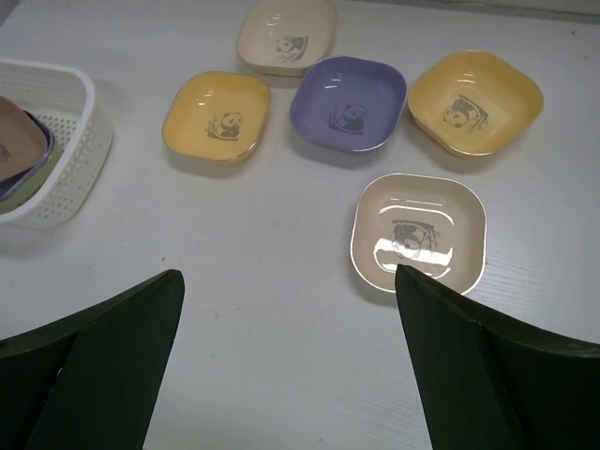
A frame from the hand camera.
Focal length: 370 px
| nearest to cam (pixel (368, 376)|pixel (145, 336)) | Pixel (145, 336) |
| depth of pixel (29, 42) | 67.7cm |
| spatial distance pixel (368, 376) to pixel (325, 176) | 24.9cm |
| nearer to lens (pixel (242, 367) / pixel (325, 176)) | Pixel (242, 367) |
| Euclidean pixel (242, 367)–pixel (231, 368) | 1.3cm |
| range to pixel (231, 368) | 42.0cm |
